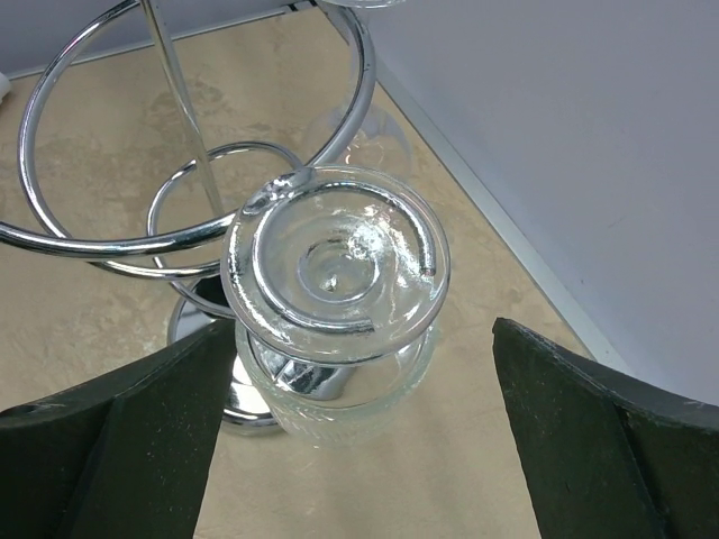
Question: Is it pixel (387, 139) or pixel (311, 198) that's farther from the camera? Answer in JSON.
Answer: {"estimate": "pixel (387, 139)"}

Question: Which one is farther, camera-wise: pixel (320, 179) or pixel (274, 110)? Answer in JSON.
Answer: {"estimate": "pixel (274, 110)"}

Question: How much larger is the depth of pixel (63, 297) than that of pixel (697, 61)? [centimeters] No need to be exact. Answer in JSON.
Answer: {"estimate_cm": 10}

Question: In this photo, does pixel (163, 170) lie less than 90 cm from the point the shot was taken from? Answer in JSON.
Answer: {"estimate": true}

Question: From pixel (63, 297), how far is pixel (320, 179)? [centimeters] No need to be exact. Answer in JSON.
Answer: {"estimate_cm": 33}

